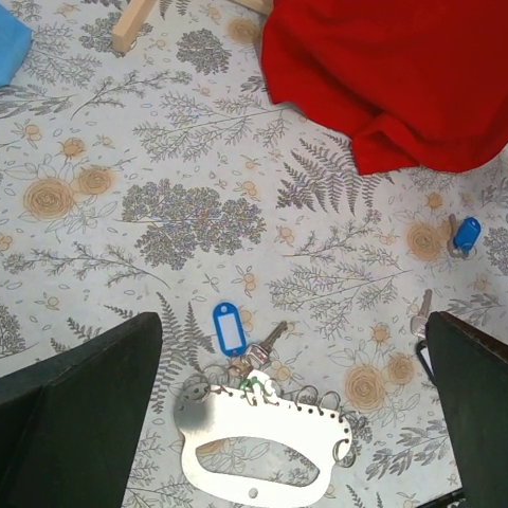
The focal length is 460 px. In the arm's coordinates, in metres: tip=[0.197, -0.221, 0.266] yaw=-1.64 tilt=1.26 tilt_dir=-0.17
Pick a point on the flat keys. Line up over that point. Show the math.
Flat keys: pixel (273, 337)
Spot straight below the gripper: (208, 388)
Gap right in the picture ≈ 0.054 m
Gap up in the picture ≈ 0.047 m
Picture right, in the arm's axes = (cos(yaw), sin(yaw)) = (cos(-1.64), sin(-1.64)) = (-0.069, -0.998)
Picture up, in the arm's axes = (-sin(yaw), cos(yaw)) = (0.998, -0.069)
Move = gap right × picture right + gap up × picture up = 0.054 × (-0.069, -0.998) + 0.047 × (0.998, -0.069) = (0.043, -0.057) m
Target = tip + move = (0.197, -0.221) + (0.043, -0.057) = (0.240, -0.278) m
Length of the move = √(0.043² + (-0.057)²) = 0.071 m
Already lined up (within 0.02 m)? 0.071 ≥ 0.02, so no
